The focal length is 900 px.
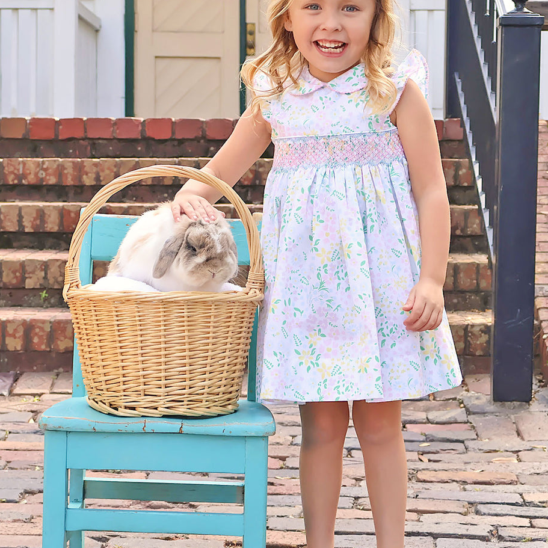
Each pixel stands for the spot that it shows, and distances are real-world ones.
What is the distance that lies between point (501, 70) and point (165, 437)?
246 cm

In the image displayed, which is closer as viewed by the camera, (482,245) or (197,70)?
(482,245)

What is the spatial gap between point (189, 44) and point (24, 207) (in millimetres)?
3187

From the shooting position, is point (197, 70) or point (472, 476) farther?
point (197, 70)

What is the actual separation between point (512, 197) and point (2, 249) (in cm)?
275

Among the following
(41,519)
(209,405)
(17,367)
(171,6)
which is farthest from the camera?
(171,6)

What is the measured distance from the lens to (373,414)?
227cm

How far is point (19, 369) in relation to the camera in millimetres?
4313

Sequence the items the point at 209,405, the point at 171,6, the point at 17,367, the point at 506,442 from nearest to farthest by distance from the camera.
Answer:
the point at 209,405
the point at 506,442
the point at 17,367
the point at 171,6

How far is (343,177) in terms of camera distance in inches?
86.5

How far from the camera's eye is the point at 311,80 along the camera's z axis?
2260mm

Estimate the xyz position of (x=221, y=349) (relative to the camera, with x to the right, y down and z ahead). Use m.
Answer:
(-0.12, 0.17, 2.03)

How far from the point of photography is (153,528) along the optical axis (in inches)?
81.7

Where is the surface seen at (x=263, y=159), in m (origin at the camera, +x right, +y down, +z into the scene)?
(-0.06, -0.66, 5.16)

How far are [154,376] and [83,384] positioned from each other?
48 cm

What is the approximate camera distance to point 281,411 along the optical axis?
3921 mm

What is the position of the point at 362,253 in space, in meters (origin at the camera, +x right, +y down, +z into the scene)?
(0.21, -0.05, 2.14)

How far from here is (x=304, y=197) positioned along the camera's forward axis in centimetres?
220

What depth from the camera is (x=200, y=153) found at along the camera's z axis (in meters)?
5.43

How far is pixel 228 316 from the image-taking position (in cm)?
201

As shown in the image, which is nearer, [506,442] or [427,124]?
[427,124]

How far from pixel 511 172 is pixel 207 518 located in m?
2.31

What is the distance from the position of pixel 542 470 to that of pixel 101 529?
1770mm
